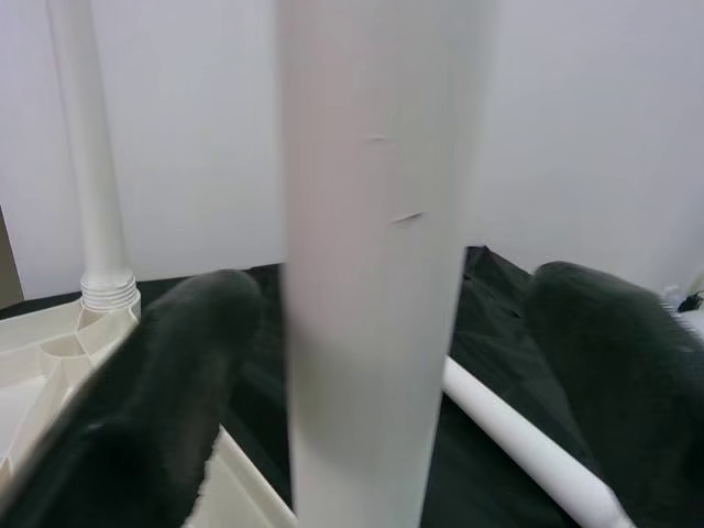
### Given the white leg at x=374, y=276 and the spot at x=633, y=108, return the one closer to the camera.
white leg at x=374, y=276

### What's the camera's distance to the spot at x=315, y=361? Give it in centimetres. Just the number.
9.5

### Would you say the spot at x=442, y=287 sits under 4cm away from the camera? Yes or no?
No

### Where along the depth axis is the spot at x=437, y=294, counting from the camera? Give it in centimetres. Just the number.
8.7

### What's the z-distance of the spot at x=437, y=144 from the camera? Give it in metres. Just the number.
0.074

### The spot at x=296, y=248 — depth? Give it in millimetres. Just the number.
89

